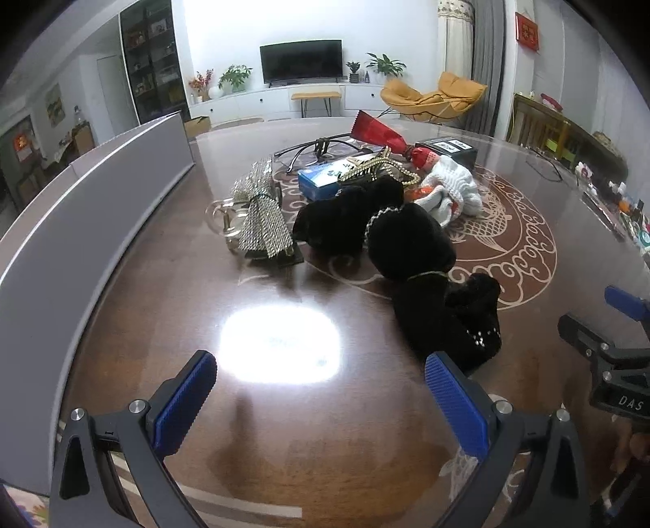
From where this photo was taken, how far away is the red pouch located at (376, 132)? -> 25.9 cm
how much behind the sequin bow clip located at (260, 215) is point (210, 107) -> 207.2 cm
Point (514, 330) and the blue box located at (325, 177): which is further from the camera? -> The blue box located at (325, 177)
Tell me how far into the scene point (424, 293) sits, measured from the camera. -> 13.9 cm
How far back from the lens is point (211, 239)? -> 22.8 cm
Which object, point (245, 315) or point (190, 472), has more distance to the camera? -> Point (245, 315)
